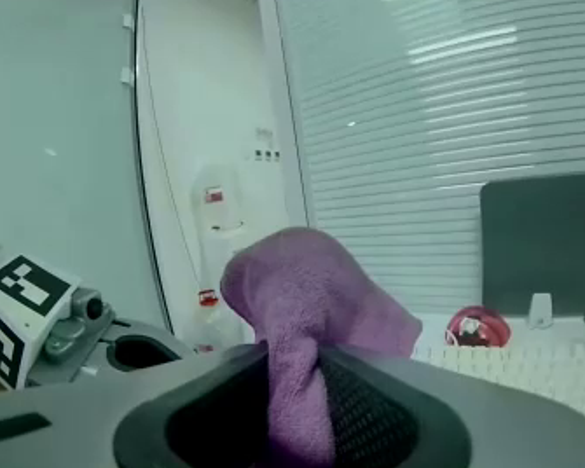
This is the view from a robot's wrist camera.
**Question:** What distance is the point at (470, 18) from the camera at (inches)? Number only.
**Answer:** 14.0

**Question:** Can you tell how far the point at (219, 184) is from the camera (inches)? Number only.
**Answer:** 67.1

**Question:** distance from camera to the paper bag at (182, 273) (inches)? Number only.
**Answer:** no paper bag in this image

